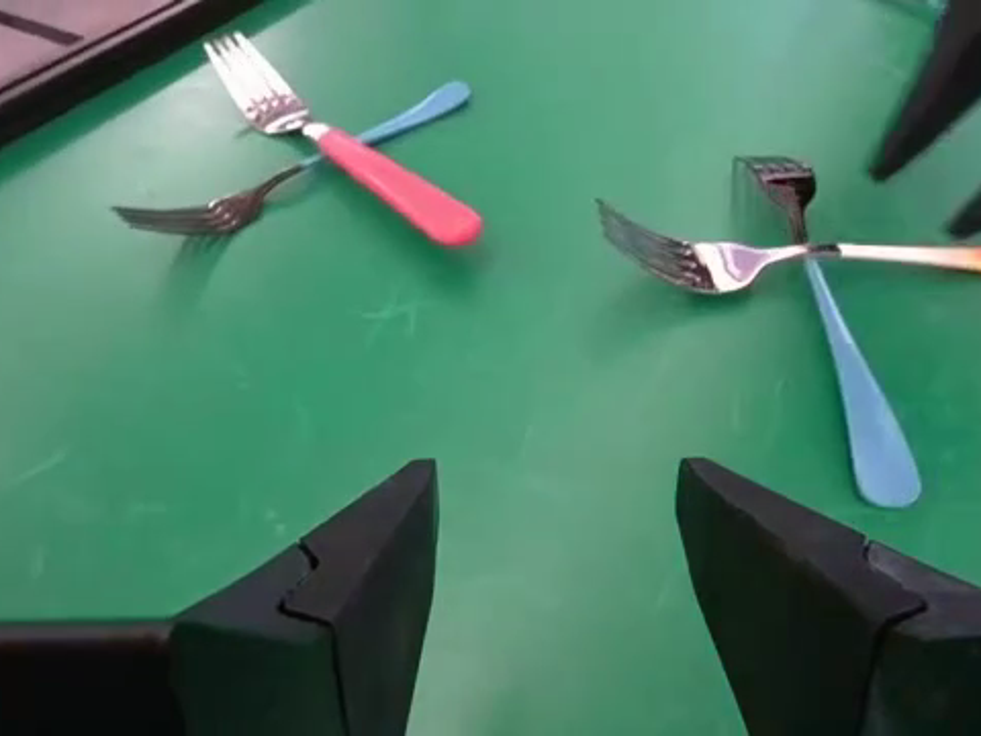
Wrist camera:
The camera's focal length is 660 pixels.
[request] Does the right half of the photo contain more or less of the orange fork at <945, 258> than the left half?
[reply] More
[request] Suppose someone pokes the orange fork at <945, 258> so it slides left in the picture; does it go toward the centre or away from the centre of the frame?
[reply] Toward the centre
